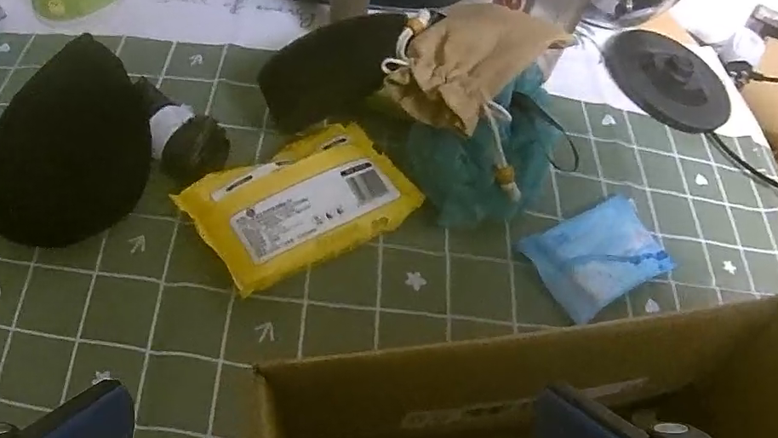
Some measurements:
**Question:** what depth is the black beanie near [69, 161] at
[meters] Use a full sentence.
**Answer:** Seen from the camera, the black beanie near [69, 161] lies at a depth of 0.357 m.

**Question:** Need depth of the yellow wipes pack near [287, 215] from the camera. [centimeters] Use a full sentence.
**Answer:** The depth of the yellow wipes pack near [287, 215] is 38.9 cm.

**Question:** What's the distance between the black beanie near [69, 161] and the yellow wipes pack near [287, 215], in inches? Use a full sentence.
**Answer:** The black beanie near [69, 161] and the yellow wipes pack near [287, 215] sit about 5.5 in from each other.

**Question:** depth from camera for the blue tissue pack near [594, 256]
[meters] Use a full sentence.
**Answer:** The camera is separated from the blue tissue pack near [594, 256] by 0.425 m.

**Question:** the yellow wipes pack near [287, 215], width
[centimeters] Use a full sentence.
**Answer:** A grasp on the yellow wipes pack near [287, 215] requires a jaw opening of about 7.9 cm.

